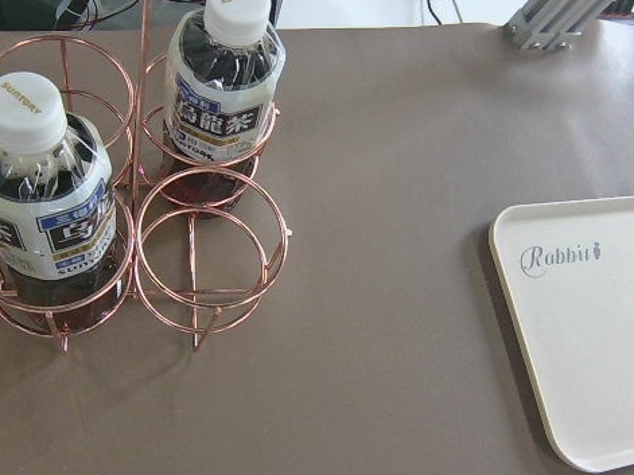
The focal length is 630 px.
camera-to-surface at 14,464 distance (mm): 378
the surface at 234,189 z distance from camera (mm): 431
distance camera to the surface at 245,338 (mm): 453
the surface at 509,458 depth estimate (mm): 479
